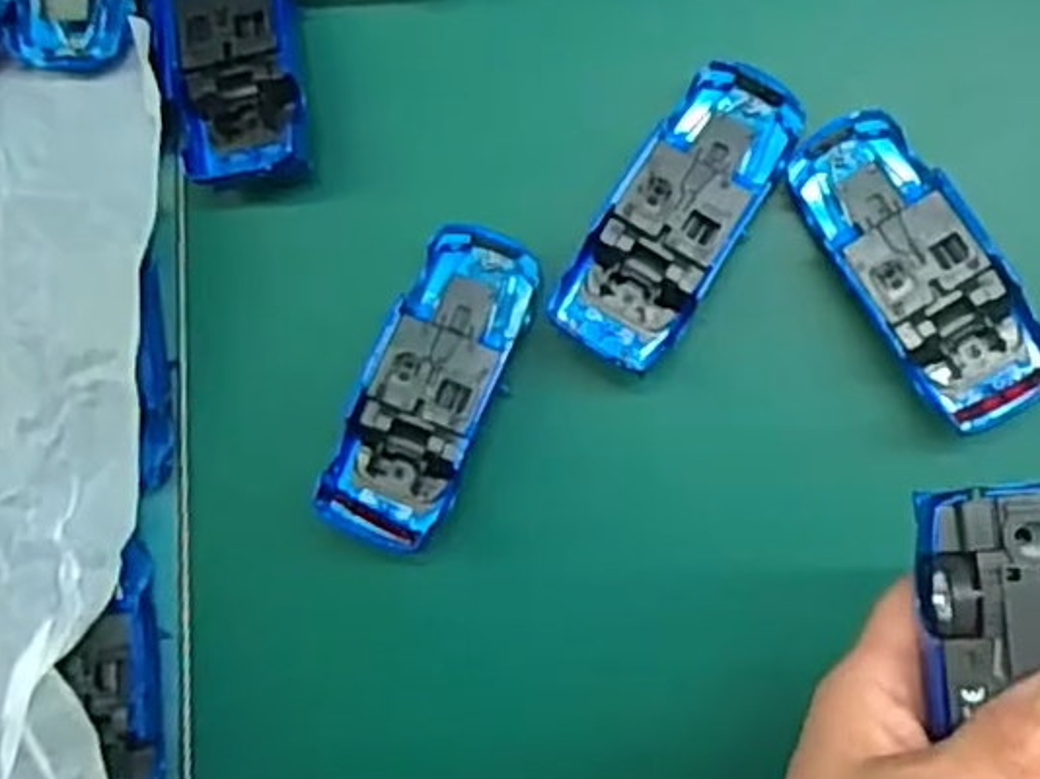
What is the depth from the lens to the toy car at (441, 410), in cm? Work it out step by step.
Edges: (493, 232), (365, 540)
True size across the line of sight: about 13.8 cm
Apparent size = sqrt((493 - 365)^2 + (540 - 232)^2) = 334 px
Focal length: about 1160 px
Depth = focal length * true size / apparent size = 1160 * 13.8 / 334 = 47.9 cm
